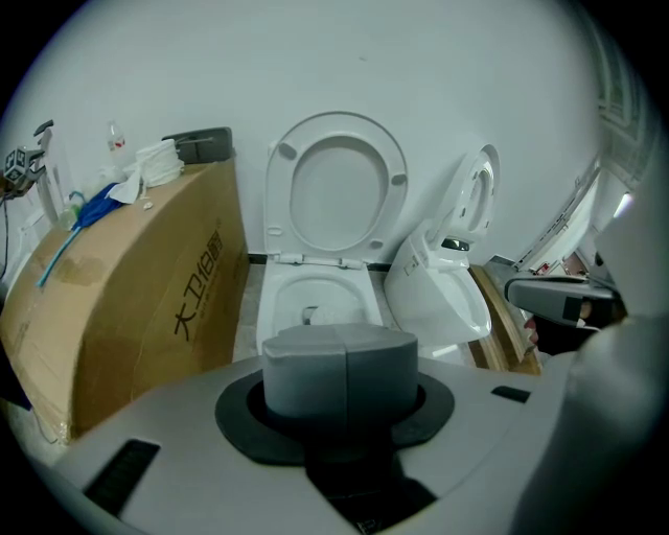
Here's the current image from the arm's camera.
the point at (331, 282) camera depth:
569 millimeters
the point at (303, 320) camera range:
616 millimeters
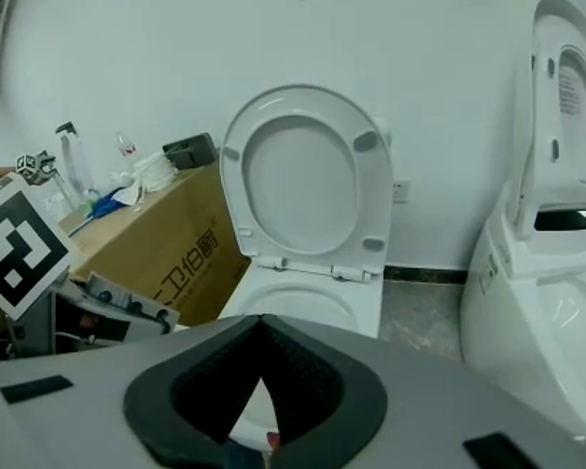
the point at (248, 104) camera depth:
360 millimeters
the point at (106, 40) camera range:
511 millimeters
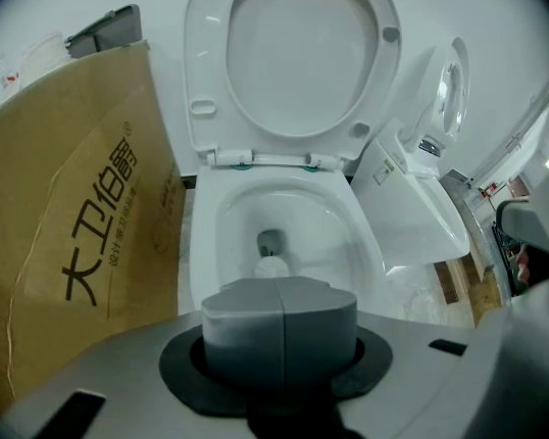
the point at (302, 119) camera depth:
261 millimeters
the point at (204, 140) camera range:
249 millimeters
